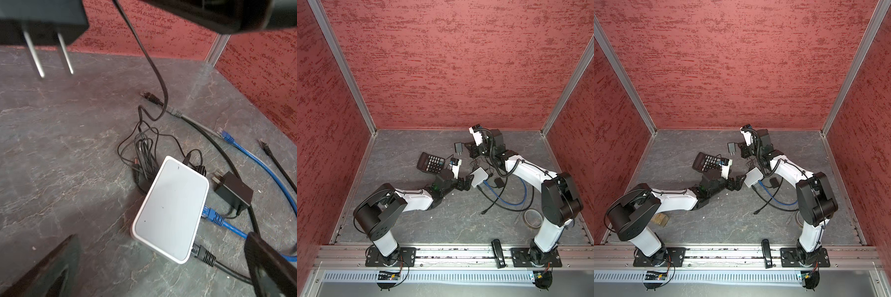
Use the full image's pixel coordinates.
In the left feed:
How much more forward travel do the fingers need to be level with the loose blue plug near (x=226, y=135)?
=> 271 millimetres
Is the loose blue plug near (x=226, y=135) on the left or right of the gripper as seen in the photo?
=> right
